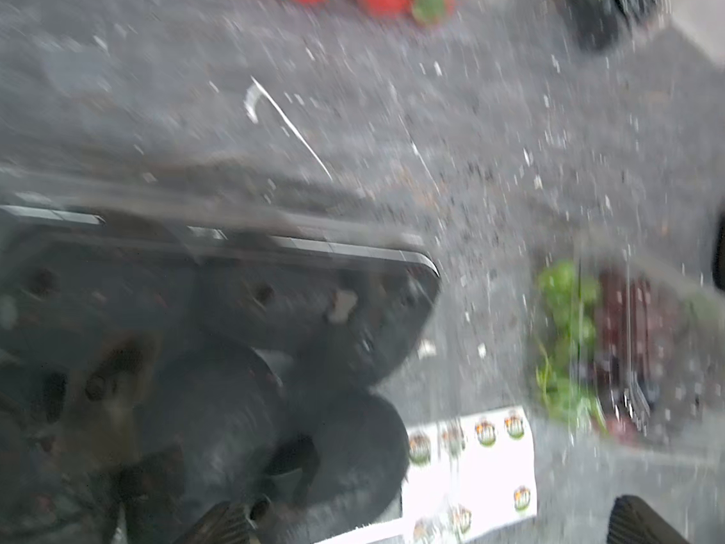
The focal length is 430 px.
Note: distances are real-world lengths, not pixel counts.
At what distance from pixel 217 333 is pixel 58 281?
0.053 meters

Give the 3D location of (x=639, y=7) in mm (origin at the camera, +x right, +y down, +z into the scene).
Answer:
(281, -251, 403)

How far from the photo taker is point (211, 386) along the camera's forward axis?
0.580 feet

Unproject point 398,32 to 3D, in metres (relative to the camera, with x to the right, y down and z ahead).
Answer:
(0.030, -0.173, 0.339)

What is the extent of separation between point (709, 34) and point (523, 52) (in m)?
0.508

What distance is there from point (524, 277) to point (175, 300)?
273 millimetres

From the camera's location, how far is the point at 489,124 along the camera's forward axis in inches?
14.34

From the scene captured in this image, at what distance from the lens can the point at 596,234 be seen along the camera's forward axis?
0.403 m

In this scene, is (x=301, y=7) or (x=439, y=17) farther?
(x=439, y=17)

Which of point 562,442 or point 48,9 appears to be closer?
point 48,9

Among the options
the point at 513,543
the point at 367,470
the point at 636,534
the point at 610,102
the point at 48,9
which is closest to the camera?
the point at 636,534

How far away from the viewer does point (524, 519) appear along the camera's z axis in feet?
0.991

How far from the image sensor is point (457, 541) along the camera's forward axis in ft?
0.907

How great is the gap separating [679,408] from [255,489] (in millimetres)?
301

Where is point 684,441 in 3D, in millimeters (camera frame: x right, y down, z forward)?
(246, 121, 291)

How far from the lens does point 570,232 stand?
15.19 inches

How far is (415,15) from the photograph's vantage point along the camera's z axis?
1.081 feet

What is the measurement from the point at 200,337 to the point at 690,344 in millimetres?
349

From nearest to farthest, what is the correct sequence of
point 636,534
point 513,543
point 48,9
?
point 636,534 < point 48,9 < point 513,543

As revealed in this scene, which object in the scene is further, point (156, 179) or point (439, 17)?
point (439, 17)

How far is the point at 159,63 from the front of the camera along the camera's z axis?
261mm

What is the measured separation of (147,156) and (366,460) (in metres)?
0.186

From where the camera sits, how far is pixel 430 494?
0.275 meters
